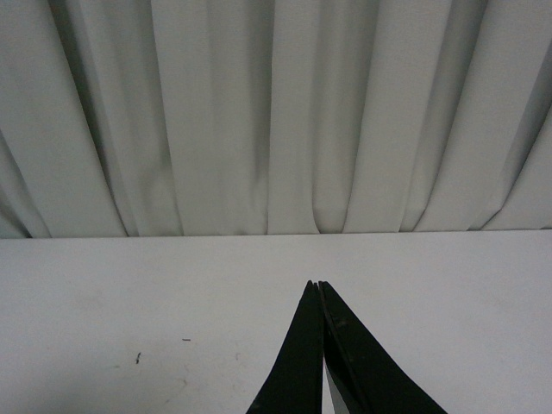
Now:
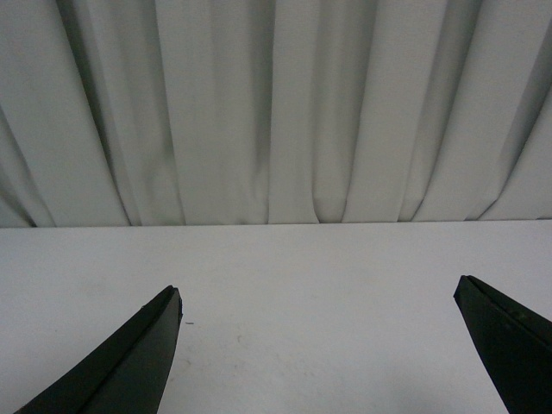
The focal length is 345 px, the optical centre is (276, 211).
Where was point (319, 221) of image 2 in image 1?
[319, 231]
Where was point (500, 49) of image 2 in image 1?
[504, 58]
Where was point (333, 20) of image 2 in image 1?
[333, 29]
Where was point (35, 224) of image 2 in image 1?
[30, 235]
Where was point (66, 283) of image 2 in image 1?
[60, 296]
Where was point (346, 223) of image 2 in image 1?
[347, 234]
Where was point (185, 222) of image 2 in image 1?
[182, 233]
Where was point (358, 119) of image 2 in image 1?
[359, 129]
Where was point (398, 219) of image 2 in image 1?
[400, 229]
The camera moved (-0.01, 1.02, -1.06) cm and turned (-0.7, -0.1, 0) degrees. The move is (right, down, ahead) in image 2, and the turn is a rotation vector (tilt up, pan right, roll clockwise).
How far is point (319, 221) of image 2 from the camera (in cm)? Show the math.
Same point in image 1: (319, 231)
Lens distortion: small
Without the rotation = (319, 231) rotated by (0.7, 0.1, 0) degrees = (320, 227)
Shift in y = 227 - 221 = 6 px, too small to triangulate
Estimated depth ≈ 59.4 cm
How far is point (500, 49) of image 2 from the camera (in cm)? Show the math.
Same point in image 1: (504, 58)
Lens distortion: small
Without the rotation = (504, 58) rotated by (0.7, 0.1, 0) degrees = (506, 53)
Shift in x = 506 - 500 = 6 px, too small to triangulate
Estimated depth ≈ 40.7 cm
